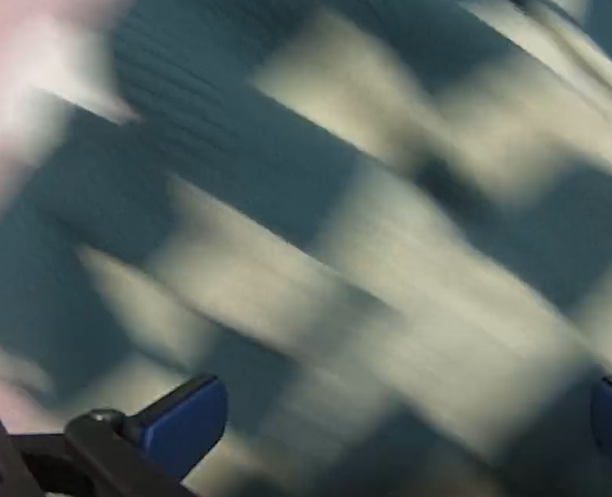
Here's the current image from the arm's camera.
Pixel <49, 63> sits 22.6 centimetres from the camera.
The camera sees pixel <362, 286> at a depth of 17.3 centimetres.
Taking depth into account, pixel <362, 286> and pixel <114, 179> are 9.1 centimetres apart.
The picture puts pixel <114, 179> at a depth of 19.0 centimetres.
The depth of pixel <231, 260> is 18.1 centimetres.
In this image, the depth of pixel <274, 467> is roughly 16.9 centimetres.
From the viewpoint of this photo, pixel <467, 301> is 16.6 centimetres away.
